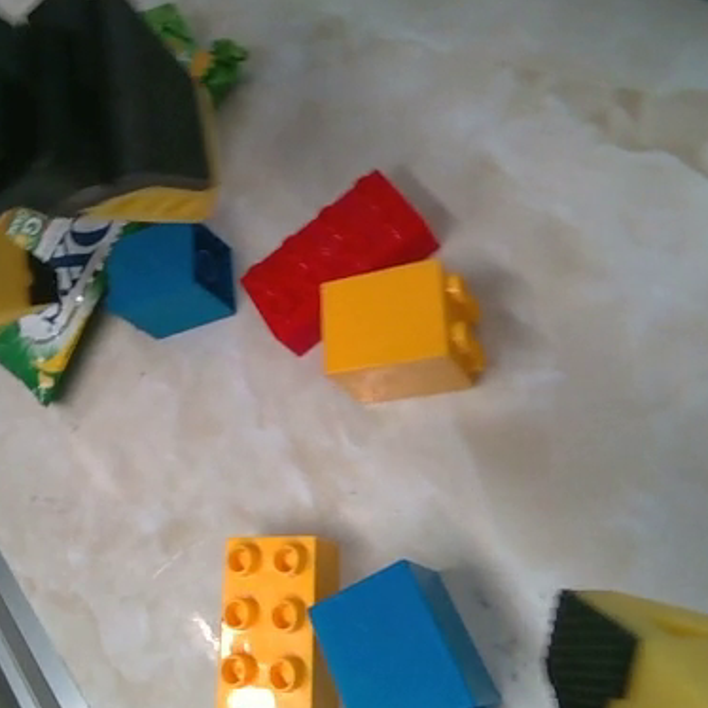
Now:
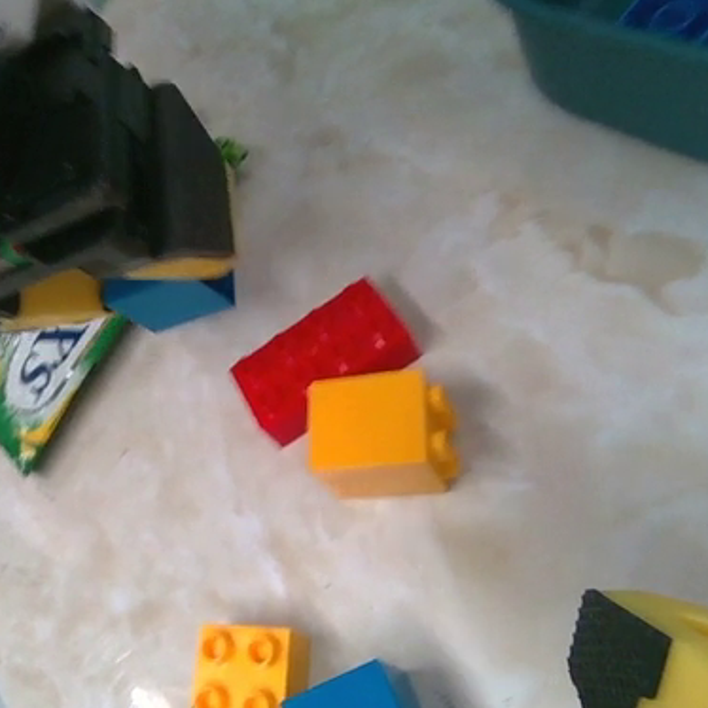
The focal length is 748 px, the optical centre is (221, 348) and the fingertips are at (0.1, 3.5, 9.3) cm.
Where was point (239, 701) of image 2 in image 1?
[268, 610]
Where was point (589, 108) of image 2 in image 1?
out of view
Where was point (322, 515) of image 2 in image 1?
[345, 421]
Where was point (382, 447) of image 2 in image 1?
[400, 344]
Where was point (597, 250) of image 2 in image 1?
[626, 117]
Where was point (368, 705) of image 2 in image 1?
[397, 605]
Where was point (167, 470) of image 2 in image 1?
[186, 389]
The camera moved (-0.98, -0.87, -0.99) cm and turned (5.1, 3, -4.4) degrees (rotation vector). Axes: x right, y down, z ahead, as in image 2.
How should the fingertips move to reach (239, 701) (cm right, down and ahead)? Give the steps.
Match in image 1: (268, 610)
Lens distortion: small
Corrected for the turn = (268, 610) rotated by (-5.1, -3, 4.4) degrees = (206, 688)
Parallax in x = 206 - 239 = -33 px
Pixels from centre = 206 - 221 = -15 px
Depth = (focal length · move right - pixels from centre · move ahead) / parallax = (748 · (-0.98) - (-15) · (-0.99)) / (-33) = (-733.04 - 14.85) / (-33) = -747.89 / (-33) = 22.7 cm
Right of the camera = (x - centre x) · depth / focal length = (239 - 221) · 22.7 / 748 = 0.5 cm
Down from the camera = (y - centre y) · depth / focal length = (701 - 348) · 22.7 / 748 = 10.7 cm
Offset = (right, down, depth) - fingertips = (0.5, 10.7, 22.7) - (0.1, 3.5, 9.3) = (0.4, 7.2, 13.4) cm
Between the fingers? no
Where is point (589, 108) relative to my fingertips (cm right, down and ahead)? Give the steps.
Match in image 1: out of view, so can't triangulate
Depth by eye ≈ 26.9 cm
Right of the camera ≈ 13.4 cm
Down from the camera ≈ -8.7 cm
Offset = (right, down, depth) - fingertips = (13.4, -8.7, 26.9) - (0.1, 3.5, 9.3) = (13.3, -12.2, 17.6) cm
Between the fingers? no
